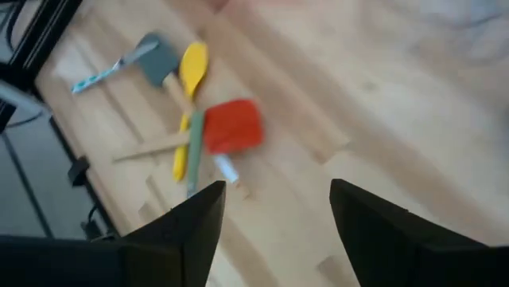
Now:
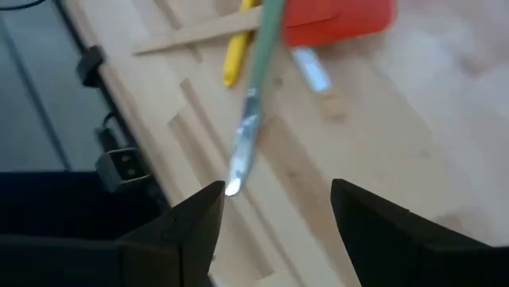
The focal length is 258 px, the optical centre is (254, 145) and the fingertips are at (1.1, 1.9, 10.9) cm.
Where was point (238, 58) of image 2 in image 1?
[182, 161]
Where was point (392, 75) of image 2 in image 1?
[277, 166]
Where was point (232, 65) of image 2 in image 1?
[179, 166]
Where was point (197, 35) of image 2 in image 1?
[154, 147]
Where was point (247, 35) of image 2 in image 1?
[186, 146]
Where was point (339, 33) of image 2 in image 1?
[238, 145]
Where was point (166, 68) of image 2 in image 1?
[135, 170]
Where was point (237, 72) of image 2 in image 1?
[183, 170]
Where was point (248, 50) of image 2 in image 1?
[188, 156]
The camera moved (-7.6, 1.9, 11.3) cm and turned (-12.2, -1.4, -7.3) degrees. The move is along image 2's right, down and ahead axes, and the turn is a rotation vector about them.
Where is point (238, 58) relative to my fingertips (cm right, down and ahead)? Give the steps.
Same point in image 1: (182, 161)
Lens distortion: small
Without the rotation = (182, 161) rotated by (12.2, 1.4, 7.3) degrees = (190, 97)
Disparity in x = 190 − 238 = -48 px
Pixels from centre = 190 − 254 = -64 px
Depth = (focal length × move right − pixels from centre × move ahead) ÷ disparity = (258 × (-7.6) − (-64) × 11.3) ÷ (-48) = (-1960.8 − (-723.2)) ÷ (-48) = -1237.6 ÷ (-48) = 25.8 cm
Right of the camera = (x − centre x) × depth ÷ focal length = (238 − 254) × 25.8 ÷ 258 = -1.6 cm
Down from the camera = (y − centre y) × depth ÷ focal length = (58 − 145) × 25.8 ÷ 258 = -8.7 cm
Offset = (right, down, depth) − fingertips = (-1.6, -8.7, 25.8) − (1.1, 1.9, 10.9) = (-2.7, -10.6, 14.9) cm
Between the fingers? no
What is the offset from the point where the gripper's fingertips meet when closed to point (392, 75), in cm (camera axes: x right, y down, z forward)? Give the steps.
Same point in image 1: (277, 166)
Lens distortion: small
Without the rotation = (277, 166) rotated by (12.2, 1.4, 7.3) degrees = (284, 114)
Disparity in x = 284 − 392 = -108 px
Pixels from centre = 284 − 254 = 30 px
Depth = (focal length × move right − pixels from centre × move ahead) ÷ disparity = (258 × (-7.6) − 30 × 11.3) ÷ (-108) = (-1960.8 − 339) ÷ (-108) = -2299.8 ÷ (-108) = 21.3 cm
Right of the camera = (x − centre x) × depth ÷ focal length = (392 − 254) × 21.3 ÷ 258 = 11.4 cm
Down from the camera = (y − centre y) × depth ÷ focal length = (75 − 145) × 21.3 ÷ 258 = -5.8 cm
Offset = (right, down, depth) − fingertips = (11.4, -5.8, 21.3) − (1.1, 1.9, 10.9) = (10.3, -7.7, 10.4) cm
Between the fingers? no
